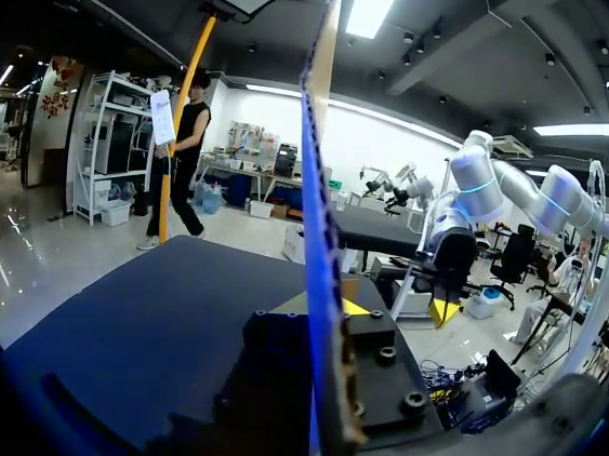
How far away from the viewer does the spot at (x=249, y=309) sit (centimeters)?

About 45.1 centimeters.

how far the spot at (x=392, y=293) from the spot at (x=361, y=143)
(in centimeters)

About 359.3 centimeters.

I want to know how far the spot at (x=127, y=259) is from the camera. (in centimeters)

About 161.3 centimeters.

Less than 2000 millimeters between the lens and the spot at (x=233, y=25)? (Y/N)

N.

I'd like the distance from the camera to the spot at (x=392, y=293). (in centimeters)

About 182.0 centimeters.

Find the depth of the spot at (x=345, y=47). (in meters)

About 3.012 meters.

